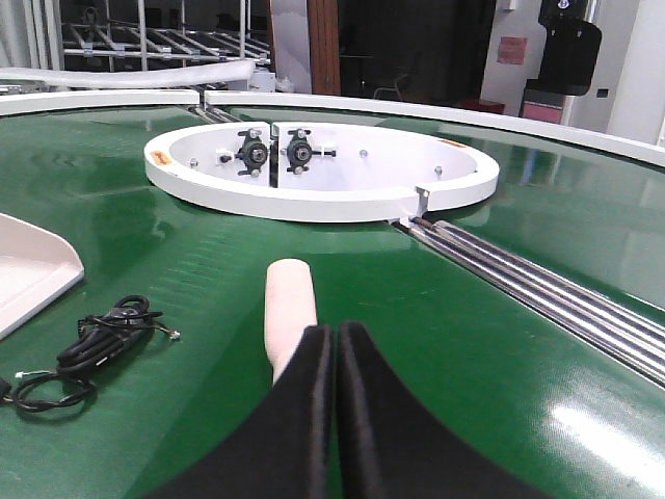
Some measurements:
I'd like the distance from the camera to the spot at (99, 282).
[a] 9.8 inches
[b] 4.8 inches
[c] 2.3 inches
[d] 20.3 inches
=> d
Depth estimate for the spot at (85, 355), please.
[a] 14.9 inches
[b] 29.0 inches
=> a
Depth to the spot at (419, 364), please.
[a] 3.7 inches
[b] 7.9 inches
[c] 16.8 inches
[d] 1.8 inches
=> c
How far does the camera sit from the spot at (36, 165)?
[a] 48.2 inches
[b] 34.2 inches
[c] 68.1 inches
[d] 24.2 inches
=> b
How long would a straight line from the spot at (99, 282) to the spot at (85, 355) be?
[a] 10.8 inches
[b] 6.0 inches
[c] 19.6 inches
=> b
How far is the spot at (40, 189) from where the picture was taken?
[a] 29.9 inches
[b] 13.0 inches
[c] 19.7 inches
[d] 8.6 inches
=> a
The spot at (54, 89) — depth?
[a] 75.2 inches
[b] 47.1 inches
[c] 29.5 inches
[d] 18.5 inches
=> a
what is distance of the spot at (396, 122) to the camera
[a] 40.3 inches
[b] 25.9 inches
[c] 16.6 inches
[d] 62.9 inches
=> d
